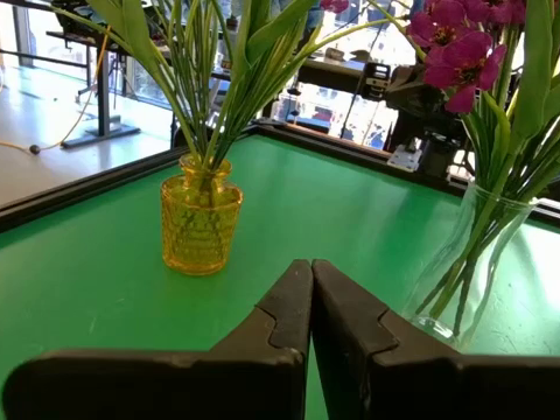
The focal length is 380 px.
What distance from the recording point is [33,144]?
2524mm

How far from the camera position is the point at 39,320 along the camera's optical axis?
0.262m

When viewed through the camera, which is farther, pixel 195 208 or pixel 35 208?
pixel 35 208

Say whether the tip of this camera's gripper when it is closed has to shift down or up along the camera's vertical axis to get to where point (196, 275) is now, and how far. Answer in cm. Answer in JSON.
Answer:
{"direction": "down", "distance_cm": 4.0}

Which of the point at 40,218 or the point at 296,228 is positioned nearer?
the point at 40,218

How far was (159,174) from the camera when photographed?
520 millimetres

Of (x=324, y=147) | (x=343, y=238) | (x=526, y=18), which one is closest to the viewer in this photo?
(x=526, y=18)

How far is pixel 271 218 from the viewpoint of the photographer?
0.471 m

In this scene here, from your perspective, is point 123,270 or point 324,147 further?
point 324,147

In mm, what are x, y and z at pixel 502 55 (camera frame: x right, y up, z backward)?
(116, 81, -200)

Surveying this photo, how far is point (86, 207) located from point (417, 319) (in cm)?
35.3

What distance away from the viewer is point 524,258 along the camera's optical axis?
510 millimetres

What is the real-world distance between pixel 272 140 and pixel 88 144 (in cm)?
243.8

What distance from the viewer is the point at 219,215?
0.319m

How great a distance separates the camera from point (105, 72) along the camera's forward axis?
2623 millimetres

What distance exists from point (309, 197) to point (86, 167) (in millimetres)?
2264

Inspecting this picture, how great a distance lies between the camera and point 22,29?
3485 mm

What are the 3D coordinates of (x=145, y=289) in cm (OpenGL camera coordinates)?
(-11.3, -6.7, -31.2)

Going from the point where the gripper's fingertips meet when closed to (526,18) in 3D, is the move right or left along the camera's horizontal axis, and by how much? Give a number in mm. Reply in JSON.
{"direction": "right", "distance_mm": 115}

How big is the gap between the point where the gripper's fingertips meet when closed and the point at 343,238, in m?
0.359

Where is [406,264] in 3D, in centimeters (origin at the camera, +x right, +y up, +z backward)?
(14.4, -6.2, -43.6)

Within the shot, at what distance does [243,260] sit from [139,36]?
0.217 m

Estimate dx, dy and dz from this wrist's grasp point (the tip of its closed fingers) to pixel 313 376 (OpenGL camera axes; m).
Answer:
(0.017, -0.099, -0.159)

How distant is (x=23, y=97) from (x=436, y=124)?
3.888m

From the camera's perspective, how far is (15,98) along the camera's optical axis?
3.301m

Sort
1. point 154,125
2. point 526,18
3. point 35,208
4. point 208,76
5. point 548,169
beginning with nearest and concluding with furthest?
point 526,18 → point 548,169 → point 208,76 → point 35,208 → point 154,125

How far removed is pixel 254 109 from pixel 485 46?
0.149m
